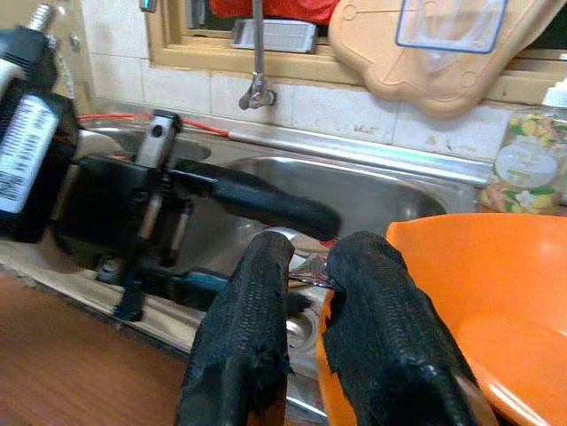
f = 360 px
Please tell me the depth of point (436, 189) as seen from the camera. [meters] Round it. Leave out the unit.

0.49

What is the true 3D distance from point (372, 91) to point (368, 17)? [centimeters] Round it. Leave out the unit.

11

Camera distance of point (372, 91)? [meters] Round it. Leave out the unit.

0.57

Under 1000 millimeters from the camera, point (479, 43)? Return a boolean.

True

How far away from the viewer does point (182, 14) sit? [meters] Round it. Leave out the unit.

0.75

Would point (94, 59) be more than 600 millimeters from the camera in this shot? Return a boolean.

True

